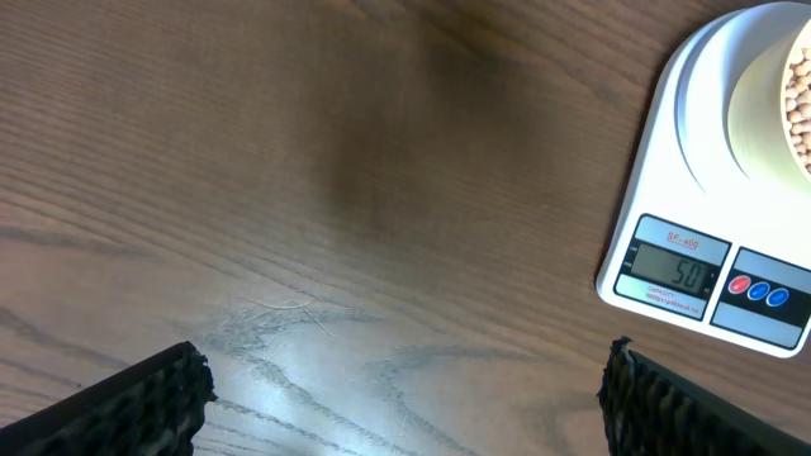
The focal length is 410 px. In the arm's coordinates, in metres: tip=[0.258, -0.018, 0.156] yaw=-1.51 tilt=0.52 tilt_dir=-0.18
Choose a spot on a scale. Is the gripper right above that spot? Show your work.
Scale: at (705, 270)
Where the gripper would land: (372, 293)
Offset right in the picture: about 0.215 m
Offset up in the picture: about 0.016 m
Picture right, in the arm's axes = (cos(yaw), sin(yaw)) = (cos(-1.51), sin(-1.51)) = (0.061, -0.998)
Picture up, in the arm's axes = (-sin(yaw), cos(yaw)) = (0.998, 0.061)
Move = offset right * picture right + offset up * picture up = 0.215 * (0.061, -0.998) + 0.016 * (0.998, 0.061) = (0.029, -0.214) m
Goal = tip + move = (0.258, -0.018) + (0.029, -0.214) = (0.287, -0.232) m
Length of the move = sqrt(0.029^2 + (-0.214)^2) = 0.216 m
Lined up (within 0.02 m)? 0.216 >= 0.02, so no
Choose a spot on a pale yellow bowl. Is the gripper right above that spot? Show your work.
Pale yellow bowl: at (767, 158)
Where the gripper would land: (372, 293)
Offset right in the picture: about 0.218 m
Offset up in the picture: about 0.081 m
Picture right, in the arm's axes = (cos(yaw), sin(yaw)) = (cos(-1.51), sin(-1.51)) = (0.061, -0.998)
Picture up, in the arm's axes = (-sin(yaw), cos(yaw)) = (0.998, 0.061)
Move = offset right * picture right + offset up * picture up = 0.218 * (0.061, -0.998) + 0.081 * (0.998, 0.061) = (0.094, -0.213) m
Goal = tip + move = (0.258, -0.018) + (0.094, -0.213) = (0.352, -0.231) m
Length of the move = sqrt(0.094^2 + (-0.213)^2) = 0.233 m
Lined up (within 0.02 m)? 0.233 >= 0.02, so no
